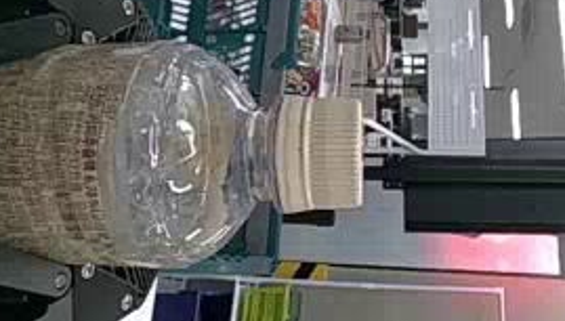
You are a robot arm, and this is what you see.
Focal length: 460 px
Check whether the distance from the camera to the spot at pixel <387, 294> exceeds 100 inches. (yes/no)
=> No.
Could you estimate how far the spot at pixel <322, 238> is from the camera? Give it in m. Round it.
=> About 2.30 meters.
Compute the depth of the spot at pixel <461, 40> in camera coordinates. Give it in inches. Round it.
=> About 64 inches.
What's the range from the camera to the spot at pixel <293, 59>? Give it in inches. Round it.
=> About 23 inches.
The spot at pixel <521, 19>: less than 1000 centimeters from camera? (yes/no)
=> Yes.
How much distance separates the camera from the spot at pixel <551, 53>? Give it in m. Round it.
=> About 4.78 meters.
